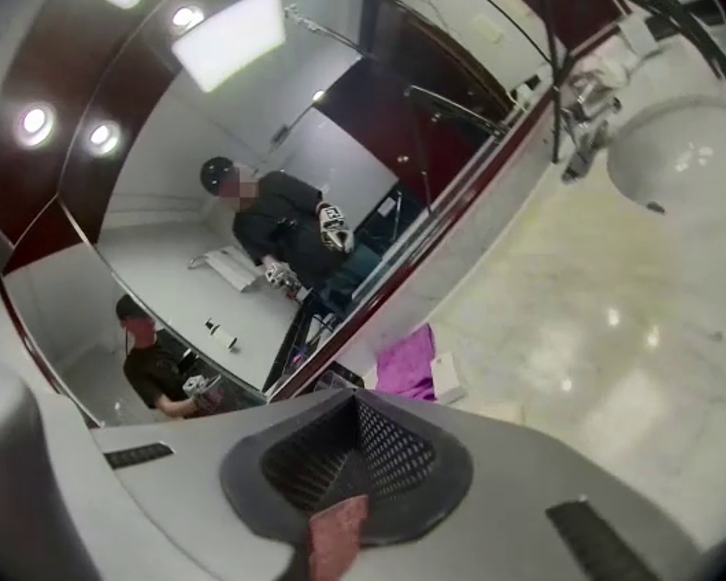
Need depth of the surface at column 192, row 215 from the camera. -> Looks like 139.4 cm.
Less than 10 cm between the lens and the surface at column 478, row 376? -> no
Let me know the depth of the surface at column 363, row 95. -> Close to 131.7 cm.
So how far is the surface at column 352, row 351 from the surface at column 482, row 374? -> They're about 27.9 cm apart.
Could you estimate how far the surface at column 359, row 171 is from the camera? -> 215.5 cm.
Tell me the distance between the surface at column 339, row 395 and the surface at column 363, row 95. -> Close to 206.4 cm.
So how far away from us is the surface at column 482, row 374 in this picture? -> I'd estimate 26.4 cm.
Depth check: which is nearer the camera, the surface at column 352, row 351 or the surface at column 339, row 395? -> Closer: the surface at column 339, row 395
